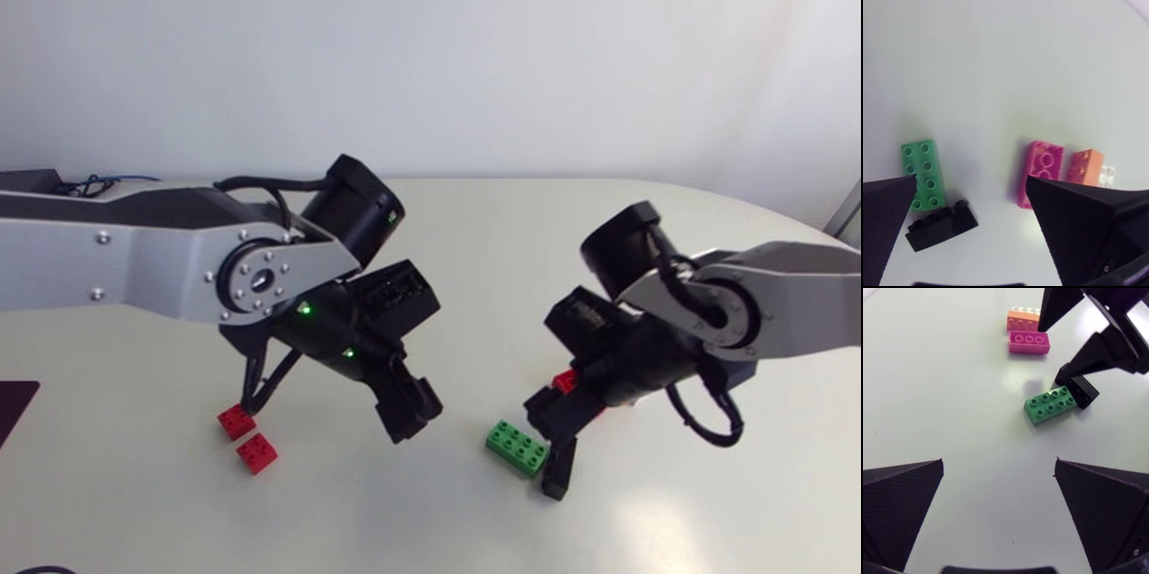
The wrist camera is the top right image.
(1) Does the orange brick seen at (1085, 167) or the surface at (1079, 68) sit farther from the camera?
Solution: the surface at (1079, 68)
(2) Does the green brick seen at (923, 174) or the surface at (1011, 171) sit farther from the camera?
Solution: the surface at (1011, 171)
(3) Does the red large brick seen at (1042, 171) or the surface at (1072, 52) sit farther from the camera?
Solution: the surface at (1072, 52)
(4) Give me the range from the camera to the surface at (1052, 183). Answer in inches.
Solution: approximately 3.4 in
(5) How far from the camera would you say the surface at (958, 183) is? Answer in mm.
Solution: approximately 168 mm
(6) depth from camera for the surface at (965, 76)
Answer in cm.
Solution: approximately 18.5 cm
